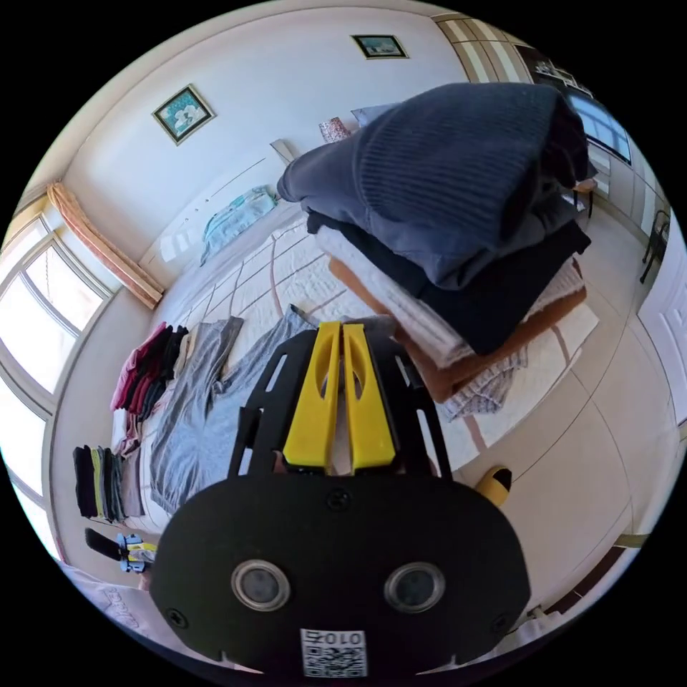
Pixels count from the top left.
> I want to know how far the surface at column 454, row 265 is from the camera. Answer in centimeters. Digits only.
9.9
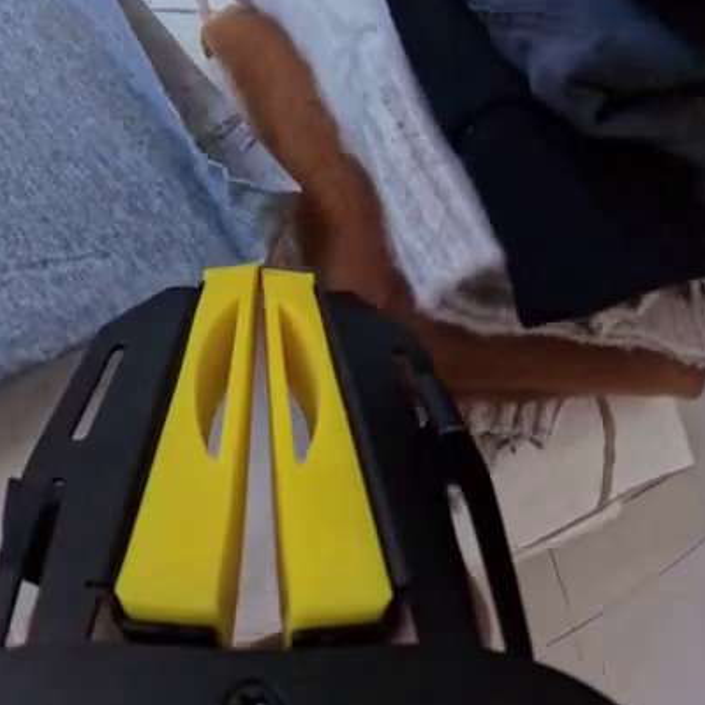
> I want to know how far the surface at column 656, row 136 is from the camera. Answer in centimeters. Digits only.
13.8
